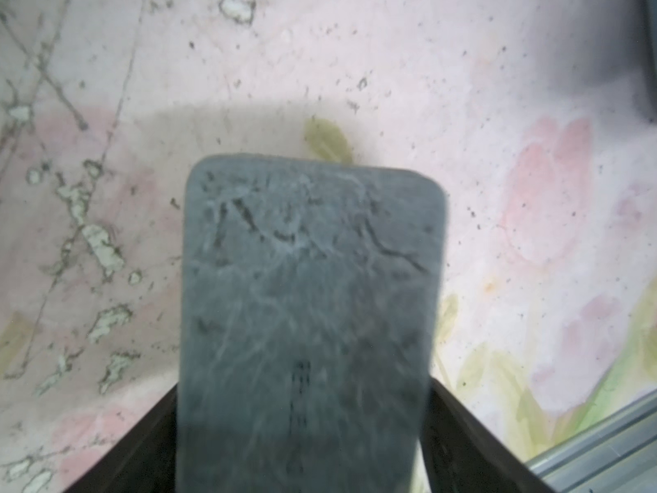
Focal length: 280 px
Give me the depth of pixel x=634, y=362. 19.8 centimetres
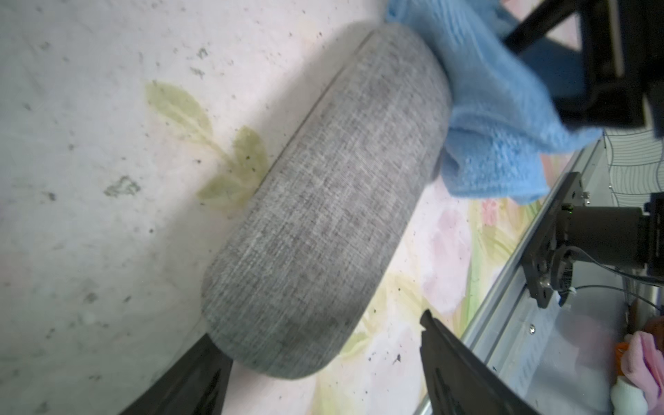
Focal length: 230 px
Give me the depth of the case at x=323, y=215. 8.4 centimetres
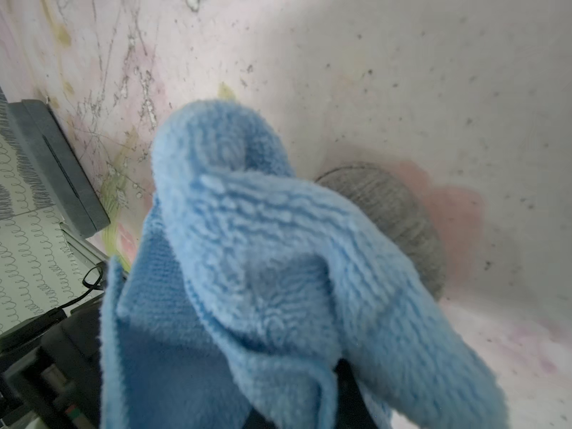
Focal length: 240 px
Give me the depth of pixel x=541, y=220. 7.1 centimetres
